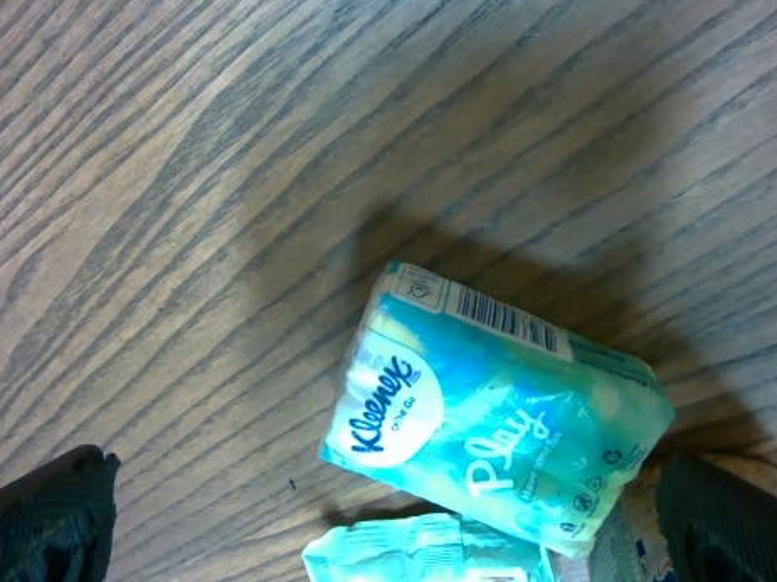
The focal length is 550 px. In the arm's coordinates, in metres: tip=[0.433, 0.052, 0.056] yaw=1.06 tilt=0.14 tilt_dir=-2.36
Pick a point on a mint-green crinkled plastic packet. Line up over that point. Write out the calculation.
Mint-green crinkled plastic packet: pixel (498, 416)
Where the gripper would land: (418, 371)
Error right in the picture ≈ 0.019 m
Error up in the picture ≈ -0.010 m
Picture right, in the arm's axes = (cos(yaw), sin(yaw)) = (cos(1.06), sin(1.06)) = (0.489, 0.872)
Picture up, in the arm's axes = (-sin(yaw), cos(yaw)) = (-0.872, 0.489)
Move = error right × picture right + error up × picture up = 0.019 × (0.489, 0.872) + (-0.010) × (-0.872, 0.489) = (0.018, 0.012) m
Target = tip + move = (0.433, 0.052) + (0.018, 0.012) = (0.451, 0.064) m
Length of the move = √(0.018² + 0.012²) = 0.022 m
Already lined up (within 0.02 m)? 0.022 ≥ 0.02, so no
